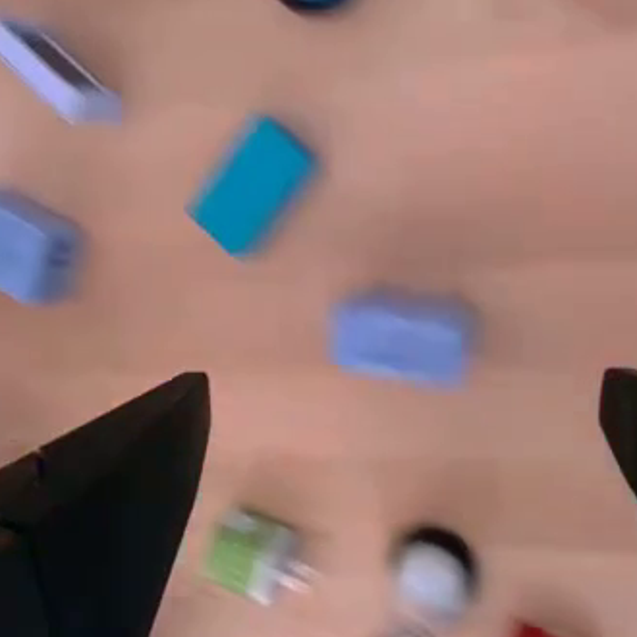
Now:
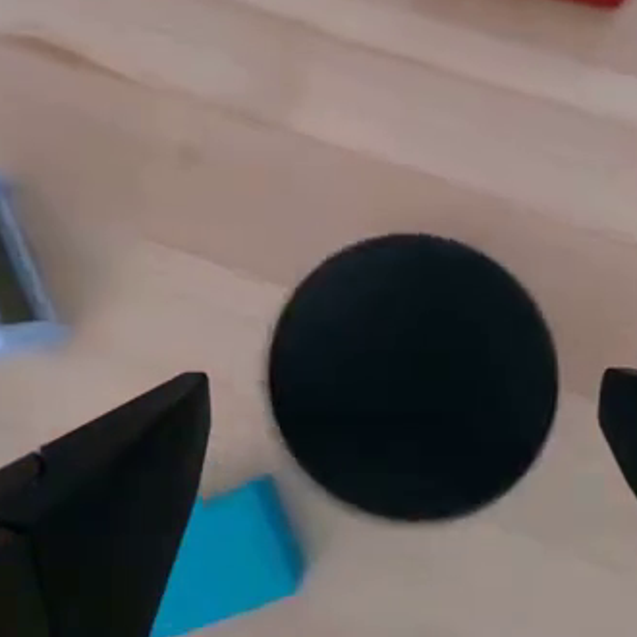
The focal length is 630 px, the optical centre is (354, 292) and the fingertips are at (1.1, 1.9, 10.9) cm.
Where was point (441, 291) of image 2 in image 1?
out of view
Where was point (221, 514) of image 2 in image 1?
[247, 156]
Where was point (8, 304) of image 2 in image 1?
[78, 82]
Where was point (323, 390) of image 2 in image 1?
out of view
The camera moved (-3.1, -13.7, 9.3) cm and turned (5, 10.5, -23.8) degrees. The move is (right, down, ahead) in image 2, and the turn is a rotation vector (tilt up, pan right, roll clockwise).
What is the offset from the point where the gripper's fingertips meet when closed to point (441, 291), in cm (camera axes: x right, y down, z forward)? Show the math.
Match in image 1: out of view, so can't triangulate
Depth ≈ 9.7 cm
Right of the camera = (x - centre x) · depth / focal length = (441 - 354) · 9.7 / 630 = 1.3 cm
Down from the camera = (y - centre y) · depth / focal length = (291 - 292) · 9.7 / 630 = 0.0 cm
Offset = (right, down, depth) - fingertips = (1.3, 0.0, 9.7) - (1.1, 1.9, 10.9) = (0.2, -1.9, -1.2) cm
If I closed now, would that point be between the fingertips? no
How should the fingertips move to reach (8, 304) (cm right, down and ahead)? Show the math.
Match in image 1: (78, 82)
Lens distortion: small
With the camera's turn undone = (78, 82) rotated by (-5, -10.5, 23.8) degrees = (51, 3)
Parallax in y = 3 - 304 = -301 px
Pixels from centre = 3 - 292 = -289 px
Depth = (focal length · move down - pixels from centre · move ahead) / parallax = (630 · (-13.7) - (-289) · 9.3) / (-301) = (-8631 - (-2687.7)) / (-301) = -5943.3 / (-301) = 19.7 cm
Right of the camera = (x - centre x) · depth / focal length = (8 - 354) · 19.7 / 630 = -10.8 cm
Down from the camera = (y - centre y) · depth / focal length = (304 - 292) · 19.7 / 630 = 0.4 cm
Offset = (right, down, depth) - fingertips = (-10.8, 0.4, 19.7) - (1.1, 1.9, 10.9) = (-11.9, -1.5, 8.8) cm
If I closed now, would that point be between the fingertips? no
